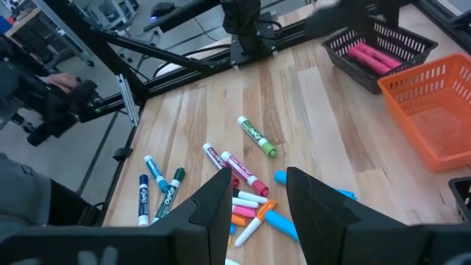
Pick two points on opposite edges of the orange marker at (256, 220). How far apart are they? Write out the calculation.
Real span ≈ 8.5 cm
Edge pixels: (236, 246), (272, 201)
Span in the image = sqrt((272 - 236)^2 + (246 - 201)^2) = 58 px
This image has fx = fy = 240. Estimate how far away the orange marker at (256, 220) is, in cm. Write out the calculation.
Distance = focal length * real span / span in the image = 240 * 8.5 / 58 = 35.2 cm
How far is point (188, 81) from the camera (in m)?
0.686
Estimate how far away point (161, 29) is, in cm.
98.9
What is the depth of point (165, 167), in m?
0.520
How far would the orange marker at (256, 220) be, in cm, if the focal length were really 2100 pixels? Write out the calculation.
Distance = focal length * real span / span in the image = 2100 * 8.5 / 58 = 307.8 cm
